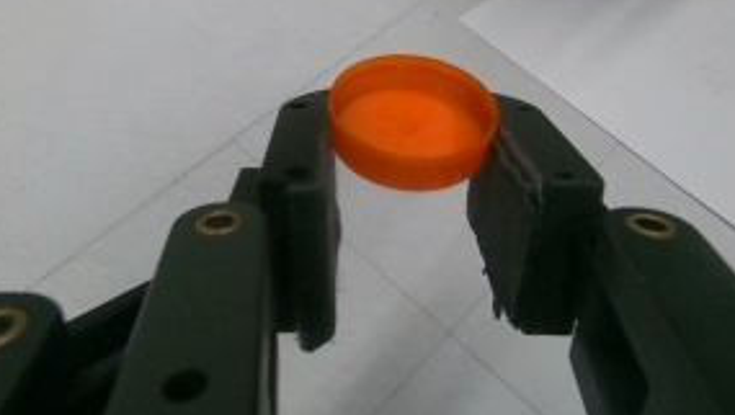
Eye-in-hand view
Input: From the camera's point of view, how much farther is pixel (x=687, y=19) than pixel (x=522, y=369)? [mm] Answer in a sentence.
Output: The gap is 67mm.
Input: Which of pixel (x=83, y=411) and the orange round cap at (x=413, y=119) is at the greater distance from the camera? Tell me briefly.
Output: The orange round cap at (x=413, y=119), I'd say.
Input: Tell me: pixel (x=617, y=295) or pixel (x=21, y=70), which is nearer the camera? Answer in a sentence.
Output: Pixel (x=617, y=295) is closest.
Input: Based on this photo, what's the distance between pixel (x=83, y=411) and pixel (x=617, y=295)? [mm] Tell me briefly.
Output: Around 67mm.
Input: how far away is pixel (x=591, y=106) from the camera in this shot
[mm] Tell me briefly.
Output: 192mm.
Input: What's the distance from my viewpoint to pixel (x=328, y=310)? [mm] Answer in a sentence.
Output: It's about 86mm away.
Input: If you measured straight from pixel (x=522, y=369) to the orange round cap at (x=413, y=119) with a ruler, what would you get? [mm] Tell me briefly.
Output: Just about 79mm.
